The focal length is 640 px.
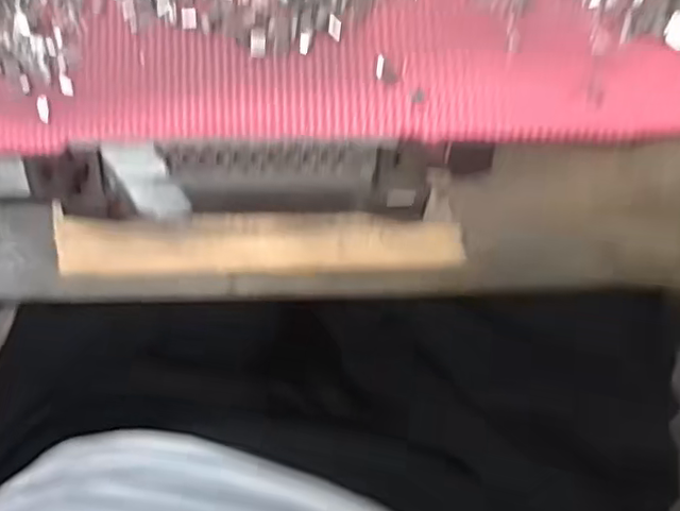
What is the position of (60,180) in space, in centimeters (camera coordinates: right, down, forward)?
(-11.7, -3.1, 25.0)

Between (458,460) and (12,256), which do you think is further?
(458,460)

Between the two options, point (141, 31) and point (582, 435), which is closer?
point (141, 31)

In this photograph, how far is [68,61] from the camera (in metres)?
0.258

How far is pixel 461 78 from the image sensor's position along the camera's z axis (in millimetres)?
272

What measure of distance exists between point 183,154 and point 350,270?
0.088 metres

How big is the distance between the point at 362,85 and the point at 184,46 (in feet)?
0.259

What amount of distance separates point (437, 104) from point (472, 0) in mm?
47

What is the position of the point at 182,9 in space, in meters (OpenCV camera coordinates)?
(-0.069, -0.107, 0.260)

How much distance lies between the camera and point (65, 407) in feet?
1.313

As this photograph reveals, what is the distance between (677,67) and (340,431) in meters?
0.255

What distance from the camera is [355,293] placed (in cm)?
29.3

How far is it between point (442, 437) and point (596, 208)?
0.165 metres

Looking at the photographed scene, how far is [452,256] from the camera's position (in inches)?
11.23

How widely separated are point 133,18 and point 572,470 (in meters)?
0.337

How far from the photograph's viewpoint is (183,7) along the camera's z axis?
0.260 metres

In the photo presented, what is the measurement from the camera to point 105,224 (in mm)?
266

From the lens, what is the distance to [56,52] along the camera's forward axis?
0.841ft

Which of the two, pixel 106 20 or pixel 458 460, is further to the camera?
pixel 458 460

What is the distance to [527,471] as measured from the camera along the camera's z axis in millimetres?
386

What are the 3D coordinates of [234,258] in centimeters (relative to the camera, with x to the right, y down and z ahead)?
(-4.7, 0.1, 27.8)
